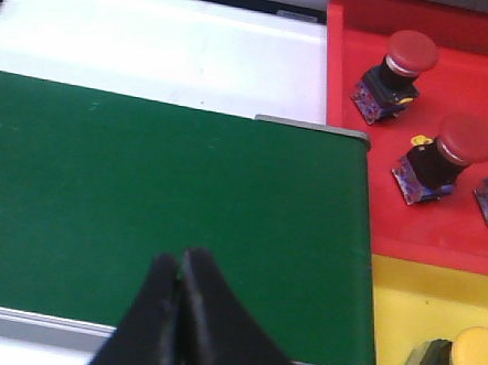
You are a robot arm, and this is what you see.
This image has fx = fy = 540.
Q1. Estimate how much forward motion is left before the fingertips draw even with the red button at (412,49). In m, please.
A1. About 0.30 metres.

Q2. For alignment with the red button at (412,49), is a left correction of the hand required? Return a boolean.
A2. False

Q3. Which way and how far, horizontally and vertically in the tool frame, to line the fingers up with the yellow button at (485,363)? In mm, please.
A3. 155 millimetres to the right / 133 millimetres down.

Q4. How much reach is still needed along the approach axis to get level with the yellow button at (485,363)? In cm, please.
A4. About 13 centimetres.

